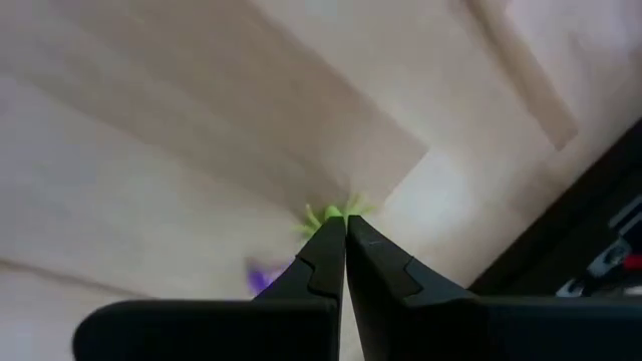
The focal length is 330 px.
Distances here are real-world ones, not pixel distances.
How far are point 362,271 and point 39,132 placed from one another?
0.09 m

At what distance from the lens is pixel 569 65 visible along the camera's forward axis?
11.4 centimetres

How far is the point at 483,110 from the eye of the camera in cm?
11.3

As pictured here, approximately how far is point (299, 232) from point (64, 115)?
7.4cm

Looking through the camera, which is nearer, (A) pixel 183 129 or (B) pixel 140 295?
(A) pixel 183 129

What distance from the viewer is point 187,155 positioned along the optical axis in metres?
0.09

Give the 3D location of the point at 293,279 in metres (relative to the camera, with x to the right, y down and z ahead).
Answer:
(-0.005, 0.020, 0.065)

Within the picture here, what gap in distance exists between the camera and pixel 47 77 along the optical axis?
2.86 inches

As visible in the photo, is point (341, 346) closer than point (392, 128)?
No

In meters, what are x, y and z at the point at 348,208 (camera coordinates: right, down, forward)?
(0.010, 0.010, 0.117)

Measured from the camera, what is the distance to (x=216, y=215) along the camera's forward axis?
102 millimetres

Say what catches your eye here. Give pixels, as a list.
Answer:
- lime-green trinket (334, 213)

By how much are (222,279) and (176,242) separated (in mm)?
23

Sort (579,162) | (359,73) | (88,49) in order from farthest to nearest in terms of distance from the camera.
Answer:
(579,162), (359,73), (88,49)

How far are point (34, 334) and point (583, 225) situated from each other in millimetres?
212

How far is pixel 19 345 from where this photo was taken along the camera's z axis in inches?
4.12

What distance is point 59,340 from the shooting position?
0.11 meters

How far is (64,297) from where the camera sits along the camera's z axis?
0.331 feet
